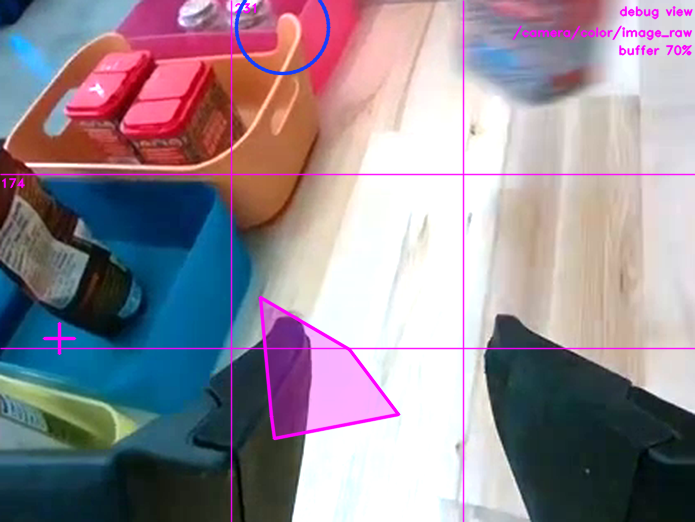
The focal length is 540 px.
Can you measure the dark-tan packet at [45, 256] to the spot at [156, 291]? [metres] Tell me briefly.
~0.078 m
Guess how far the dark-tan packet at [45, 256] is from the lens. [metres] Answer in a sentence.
It's 0.302 m away.
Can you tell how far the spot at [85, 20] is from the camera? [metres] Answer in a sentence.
It's about 2.820 m away.
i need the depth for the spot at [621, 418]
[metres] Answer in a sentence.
It's about 0.065 m away.
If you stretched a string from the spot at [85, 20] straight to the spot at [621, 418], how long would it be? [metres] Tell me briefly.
Looks like 3.373 m.
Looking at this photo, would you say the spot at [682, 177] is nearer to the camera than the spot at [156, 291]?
Yes
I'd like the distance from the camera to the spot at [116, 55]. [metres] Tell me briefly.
0.390 m or so.
